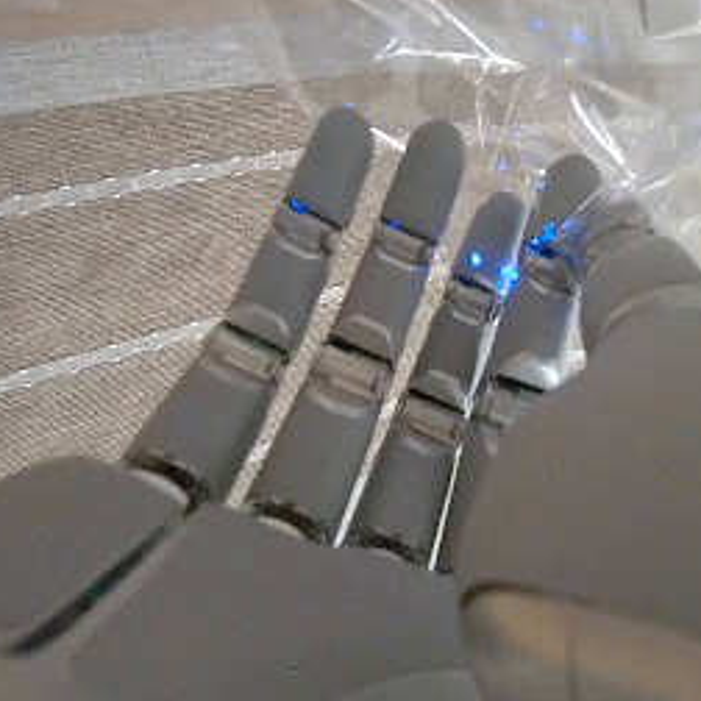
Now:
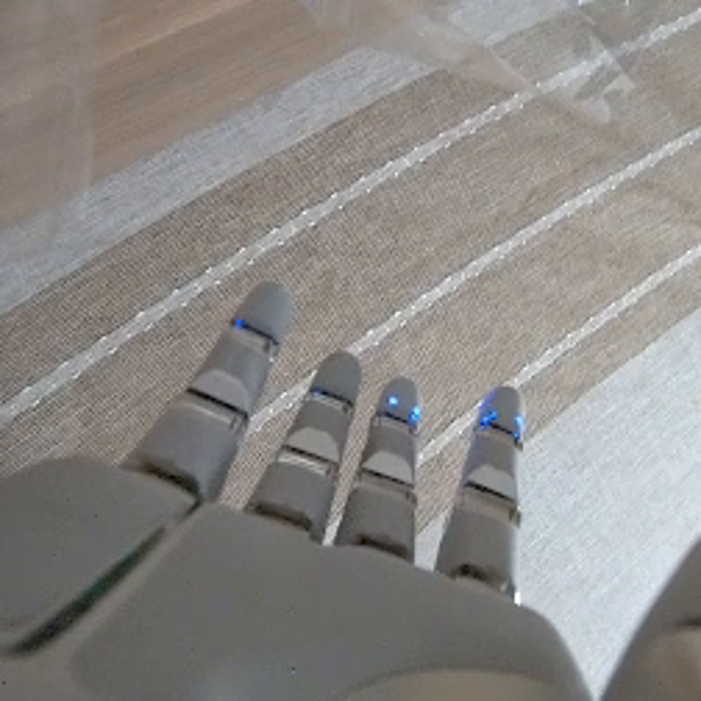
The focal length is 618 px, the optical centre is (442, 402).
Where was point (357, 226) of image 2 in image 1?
[253, 200]
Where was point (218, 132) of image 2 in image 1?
[122, 43]
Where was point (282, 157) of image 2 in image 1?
[190, 97]
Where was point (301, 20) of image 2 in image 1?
out of view
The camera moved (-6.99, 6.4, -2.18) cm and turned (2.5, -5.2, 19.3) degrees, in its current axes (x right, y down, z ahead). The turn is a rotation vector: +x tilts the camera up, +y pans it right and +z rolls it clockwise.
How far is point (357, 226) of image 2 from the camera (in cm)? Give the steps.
Match in image 1: (253, 200)
Lens distortion: small, but non-square pixels can throw off triangulation
Depth by eye ≈ 53.5 cm
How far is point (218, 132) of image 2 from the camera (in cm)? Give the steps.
Match in image 1: (122, 43)
Lens distortion: small, but non-square pixels can throw off triangulation
Depth by eye ≈ 48.9 cm
